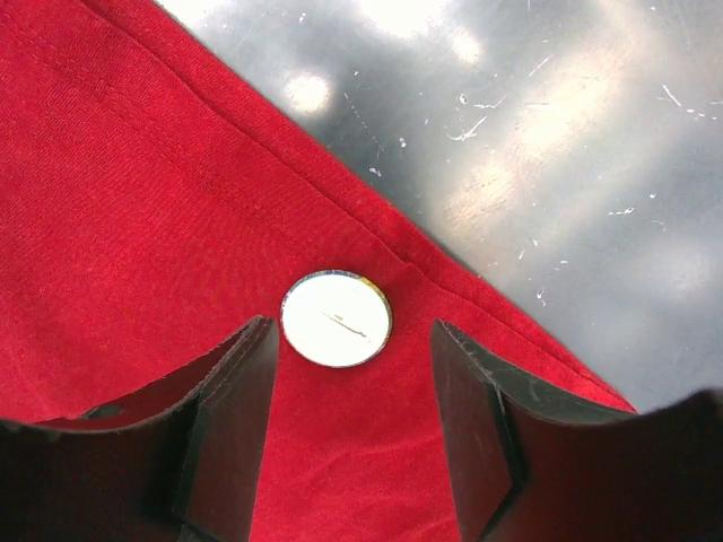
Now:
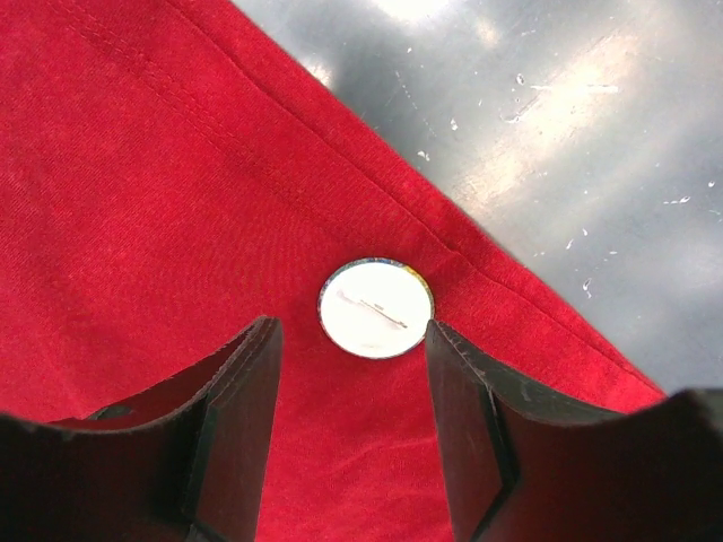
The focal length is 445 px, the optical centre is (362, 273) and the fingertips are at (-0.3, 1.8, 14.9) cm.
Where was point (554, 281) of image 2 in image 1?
[507, 290]
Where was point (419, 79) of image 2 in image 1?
[367, 100]
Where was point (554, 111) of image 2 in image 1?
[498, 128]
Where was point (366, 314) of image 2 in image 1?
[327, 324]
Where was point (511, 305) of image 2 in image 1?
[466, 314]
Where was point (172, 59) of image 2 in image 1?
[130, 84]
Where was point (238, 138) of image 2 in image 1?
[196, 158]
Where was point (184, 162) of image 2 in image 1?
[146, 180]
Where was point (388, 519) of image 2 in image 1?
[360, 527]
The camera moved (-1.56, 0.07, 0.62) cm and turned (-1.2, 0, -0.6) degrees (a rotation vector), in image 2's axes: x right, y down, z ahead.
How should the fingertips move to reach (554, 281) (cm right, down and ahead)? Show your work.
In image 1: (507, 290)
Lens distortion: small
Without the rotation = (507, 290) rotated by (1.2, 0, 0.6) degrees = (507, 282)
Parallax in x = 507 − 554 = -47 px
Pixels from centre = 507 − 362 = 145 px
Depth = (focal length × move right − pixels from centre × move ahead) ÷ parallax = (445 × (-1.56) − 145 × 0.62) ÷ (-47) = (-694.2 − 89.9) ÷ (-47) = -784.1 ÷ (-47) = 16.7 cm
Right of the camera = (x − centre x) × depth ÷ focal length = (554 − 362) × 16.7 ÷ 445 = 7.2 cm
Down from the camera = (y − centre y) × depth ÷ focal length = (281 − 273) × 16.7 ÷ 445 = 0.3 cm
From the fingertips = (right, down, depth) − fingertips = (7.2, 0.3, 16.7) − (-0.3, 1.8, 14.9) = (7.5, -1.5, 1.8) cm
If I closed now, would that point be between the fingertips? no
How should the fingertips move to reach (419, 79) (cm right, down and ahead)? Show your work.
In image 1: (367, 100)
Lens distortion: small
Without the rotation = (367, 100) rotated by (1.2, 0, 0.6) degrees = (369, 89)
Parallax in x = 369 − 419 = -50 px
Pixels from centre = 369 − 362 = 7 px
Depth = (focal length × move right − pixels from centre × move ahead) ÷ parallax = (445 × (-1.56) − 7 × 0.62) ÷ (-50) = (-694.2 − 4.34) ÷ (-50) = -698.54 ÷ (-50) = 14.0 cm
Right of the camera = (x − centre x) × depth ÷ focal length = (419 − 362) × 14.0 ÷ 445 = 1.8 cm
Down from the camera = (y − centre y) × depth ÷ focal length = (79 − 273) × 14.0 ÷ 445 = -6.1 cm
From the fingertips = (right, down, depth) − fingertips = (1.8, -6.1, 14.0) − (-0.3, 1.8, 14.9) = (2.1, -7.9, -0.9) cm
If I closed now, would that point be between the fingertips? no
